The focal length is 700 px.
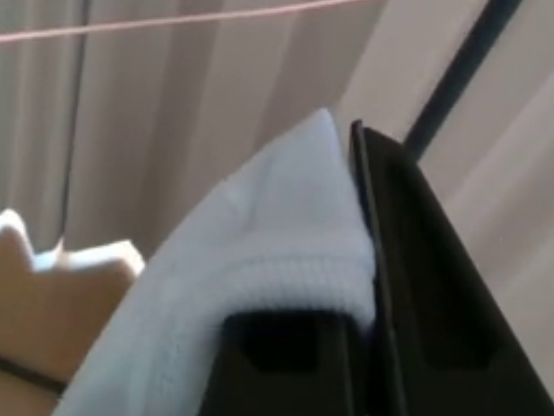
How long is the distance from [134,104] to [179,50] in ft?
0.464

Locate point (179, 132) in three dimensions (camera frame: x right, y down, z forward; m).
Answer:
(-0.160, -0.126, 1.164)

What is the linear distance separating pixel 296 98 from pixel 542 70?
0.357 m

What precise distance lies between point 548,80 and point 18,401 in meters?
1.032

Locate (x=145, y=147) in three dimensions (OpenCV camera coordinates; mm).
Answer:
(-233, -108, 1250)

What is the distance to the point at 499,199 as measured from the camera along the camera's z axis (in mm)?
1101

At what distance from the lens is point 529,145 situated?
3.309 ft

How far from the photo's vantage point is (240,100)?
1.099 m

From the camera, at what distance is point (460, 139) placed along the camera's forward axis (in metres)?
1.035

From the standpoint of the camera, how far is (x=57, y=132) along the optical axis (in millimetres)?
1181

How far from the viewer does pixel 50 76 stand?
1115 mm

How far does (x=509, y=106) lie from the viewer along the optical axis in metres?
0.966

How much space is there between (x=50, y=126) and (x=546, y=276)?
0.870 metres

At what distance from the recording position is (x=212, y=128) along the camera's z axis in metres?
1.137

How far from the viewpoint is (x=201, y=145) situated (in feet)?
3.824

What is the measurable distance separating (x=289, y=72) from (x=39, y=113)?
1.471 ft

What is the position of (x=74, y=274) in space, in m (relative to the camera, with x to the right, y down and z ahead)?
(-0.417, 0.137, 1.463)
